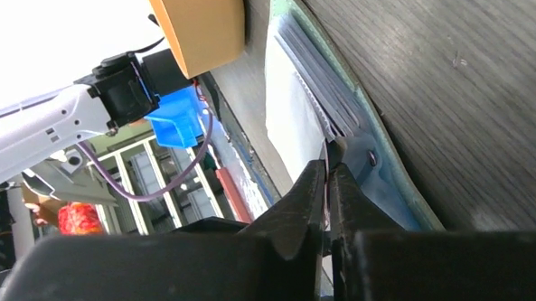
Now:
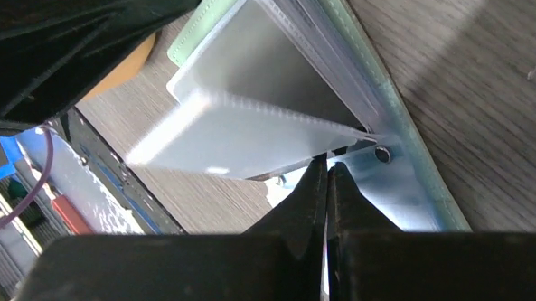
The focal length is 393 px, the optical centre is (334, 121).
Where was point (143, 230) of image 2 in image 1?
[264, 203]
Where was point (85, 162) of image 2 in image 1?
[229, 139]
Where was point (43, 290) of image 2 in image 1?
on the gripper
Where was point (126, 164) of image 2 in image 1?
[250, 143]
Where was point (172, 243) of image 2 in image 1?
on the gripper
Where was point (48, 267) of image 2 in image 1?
on the gripper
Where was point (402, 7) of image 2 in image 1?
[365, 0]
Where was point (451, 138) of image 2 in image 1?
[417, 127]
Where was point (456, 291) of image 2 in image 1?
on the gripper
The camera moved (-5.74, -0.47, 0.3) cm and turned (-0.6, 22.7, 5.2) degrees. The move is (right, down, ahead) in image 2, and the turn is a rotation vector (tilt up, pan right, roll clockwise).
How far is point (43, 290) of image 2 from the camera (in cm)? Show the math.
Match in image 1: it moves with the camera, so can't triangulate
Depth ≈ 3.1 cm
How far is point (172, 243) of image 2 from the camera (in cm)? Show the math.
Match in image 1: it moves with the camera, so can't triangulate
Depth ≈ 3.4 cm
